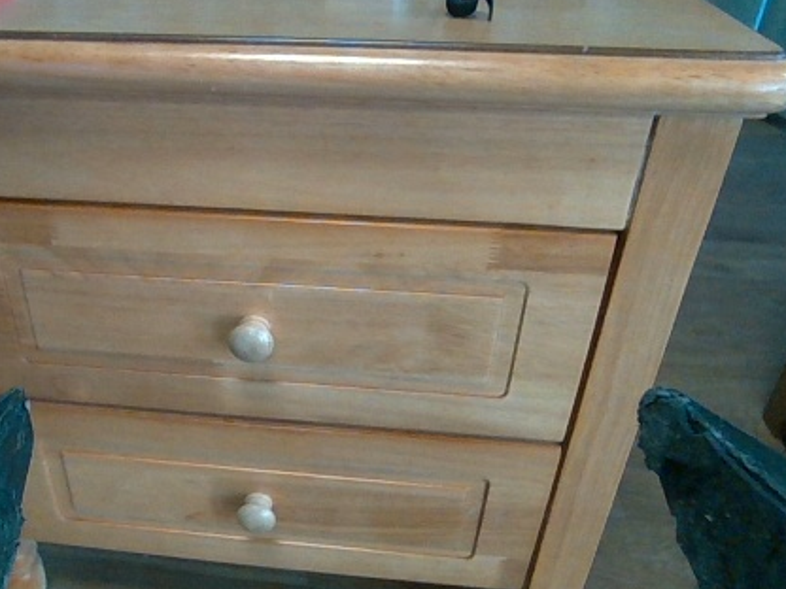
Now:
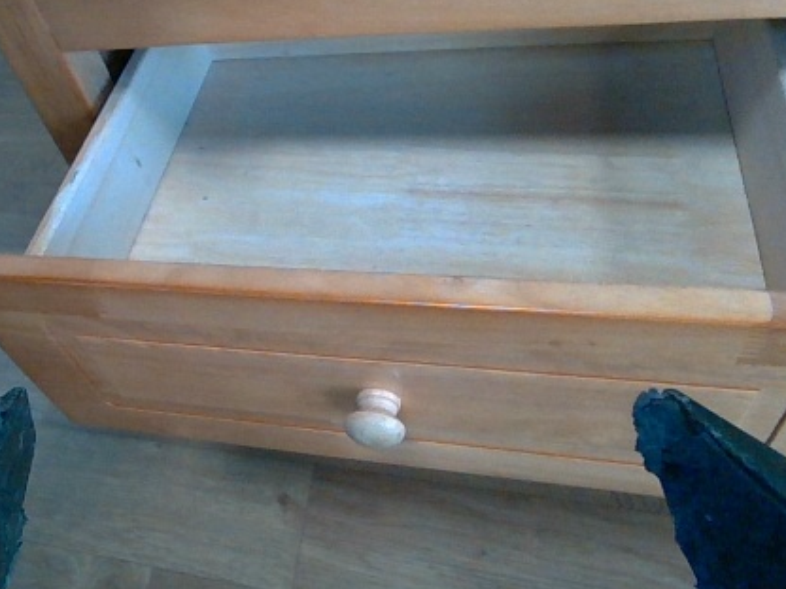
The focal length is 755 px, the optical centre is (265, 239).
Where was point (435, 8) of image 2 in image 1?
[282, 187]
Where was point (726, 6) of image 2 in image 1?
[516, 212]
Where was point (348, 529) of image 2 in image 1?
out of view
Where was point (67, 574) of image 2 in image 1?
out of view
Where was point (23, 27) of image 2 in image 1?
out of view
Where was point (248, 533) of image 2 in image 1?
out of view
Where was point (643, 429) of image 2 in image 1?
on the gripper
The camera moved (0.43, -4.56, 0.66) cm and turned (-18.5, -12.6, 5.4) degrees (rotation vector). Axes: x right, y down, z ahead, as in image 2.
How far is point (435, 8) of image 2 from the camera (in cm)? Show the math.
In image 1: (282, 187)
Lens distortion: small
With the camera's turn undone = (282, 187) rotated by (18.5, 12.6, -5.4) degrees = (443, -89)
Disparity in y = -89 − 8 = -97 px
Pixels from centre = -89 − 239 = -328 px
Depth = (focal length × move down − pixels from centre × move ahead) / disparity = (755 × (-4.56) − (-328) × 0.66) / (-97) = (-3442.8 − (-216.48)) / (-97) = -3226.32 / (-97) = 33.3 cm
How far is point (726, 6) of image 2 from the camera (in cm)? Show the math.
In image 1: (516, 212)
Lens distortion: small
With the camera's turn undone = (516, 212) rotated by (18.5, 12.6, -5.4) degrees = (731, -101)
Disparity in y = -101 − 6 = -107 px
Pixels from centre = -101 − 239 = -340 px
Depth = (focal length × move down − pixels from centre × move ahead) / disparity = (755 × (-4.56) − (-340) × 0.66) / (-107) = (-3442.8 − (-224.4)) / (-107) = -3218.4 / (-107) = 30.1 cm
